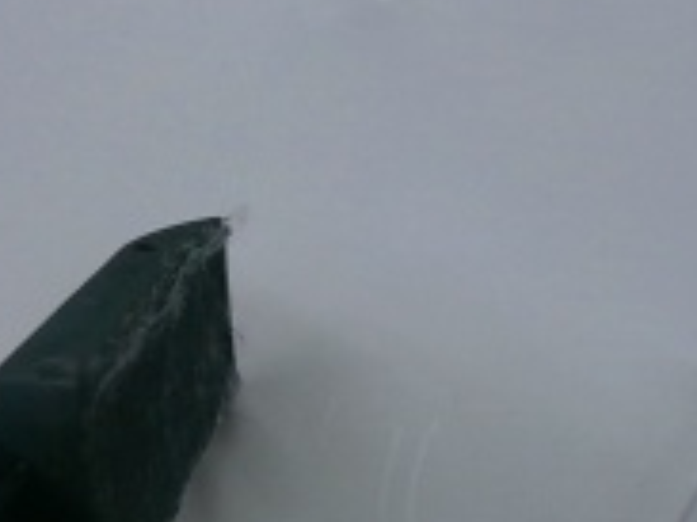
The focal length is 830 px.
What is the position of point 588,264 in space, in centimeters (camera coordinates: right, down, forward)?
(3.6, 0.1, 12.2)

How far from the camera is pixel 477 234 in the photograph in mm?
130

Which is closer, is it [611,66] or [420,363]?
[420,363]

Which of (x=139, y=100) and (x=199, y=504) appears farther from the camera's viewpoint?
(x=139, y=100)

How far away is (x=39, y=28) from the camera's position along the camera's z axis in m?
0.191

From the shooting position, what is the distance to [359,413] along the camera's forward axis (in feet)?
0.352

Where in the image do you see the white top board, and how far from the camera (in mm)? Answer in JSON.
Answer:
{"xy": [401, 81], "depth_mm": 165}

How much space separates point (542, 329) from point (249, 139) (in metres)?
0.069

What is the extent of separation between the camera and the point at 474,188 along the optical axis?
139mm

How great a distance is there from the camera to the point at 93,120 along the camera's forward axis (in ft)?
0.534

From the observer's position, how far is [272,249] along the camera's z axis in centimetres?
12.4

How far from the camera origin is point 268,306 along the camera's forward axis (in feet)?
0.361

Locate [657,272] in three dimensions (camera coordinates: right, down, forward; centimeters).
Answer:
(4.6, 0.2, 12.0)

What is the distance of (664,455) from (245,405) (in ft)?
0.162

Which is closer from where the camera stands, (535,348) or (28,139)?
(535,348)

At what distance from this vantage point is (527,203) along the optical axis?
13.4 cm

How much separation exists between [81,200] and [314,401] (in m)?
0.069

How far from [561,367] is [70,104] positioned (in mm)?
111
